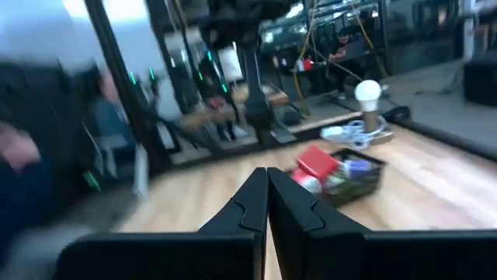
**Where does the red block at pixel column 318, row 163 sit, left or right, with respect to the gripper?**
Right

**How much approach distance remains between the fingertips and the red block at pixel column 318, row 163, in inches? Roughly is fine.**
11 inches

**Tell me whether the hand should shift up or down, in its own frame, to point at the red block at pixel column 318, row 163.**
Down

